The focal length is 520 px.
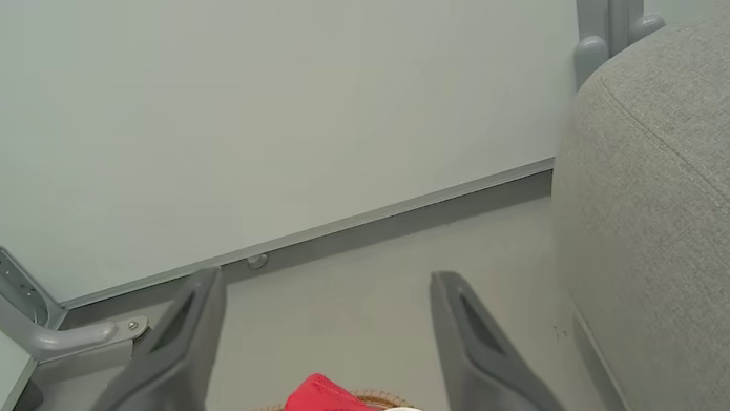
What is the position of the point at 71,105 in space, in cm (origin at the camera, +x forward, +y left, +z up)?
(69.1, 40.9, 14.1)

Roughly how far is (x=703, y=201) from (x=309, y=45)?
0.494 m

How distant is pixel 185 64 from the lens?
67.2 centimetres

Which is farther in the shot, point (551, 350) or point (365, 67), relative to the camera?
point (365, 67)

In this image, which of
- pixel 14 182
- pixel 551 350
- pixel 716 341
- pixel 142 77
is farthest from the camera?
pixel 14 182

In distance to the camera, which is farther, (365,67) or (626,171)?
(365,67)

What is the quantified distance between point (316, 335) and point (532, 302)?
0.971 ft

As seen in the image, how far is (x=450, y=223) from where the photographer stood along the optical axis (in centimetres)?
84.9

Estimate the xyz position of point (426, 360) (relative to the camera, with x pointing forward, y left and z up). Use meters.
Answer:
(0.647, -0.077, -0.193)

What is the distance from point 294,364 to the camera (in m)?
0.711

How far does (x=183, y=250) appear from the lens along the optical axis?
843 mm

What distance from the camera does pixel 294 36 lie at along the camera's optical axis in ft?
2.173

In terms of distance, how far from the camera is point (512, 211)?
0.823 metres

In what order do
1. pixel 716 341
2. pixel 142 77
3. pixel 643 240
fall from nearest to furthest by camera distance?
pixel 716 341 → pixel 643 240 → pixel 142 77

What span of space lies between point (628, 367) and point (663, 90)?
0.634 ft

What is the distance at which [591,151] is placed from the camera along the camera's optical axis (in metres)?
0.407

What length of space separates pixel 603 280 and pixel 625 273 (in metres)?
0.041

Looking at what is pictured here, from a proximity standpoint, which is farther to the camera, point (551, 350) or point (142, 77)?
point (142, 77)

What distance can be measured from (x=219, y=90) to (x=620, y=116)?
494mm

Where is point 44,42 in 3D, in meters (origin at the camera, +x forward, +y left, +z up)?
(0.640, 0.415, 0.213)

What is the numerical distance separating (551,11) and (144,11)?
499 millimetres

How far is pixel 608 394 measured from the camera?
547 millimetres

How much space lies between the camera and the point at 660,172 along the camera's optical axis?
334mm
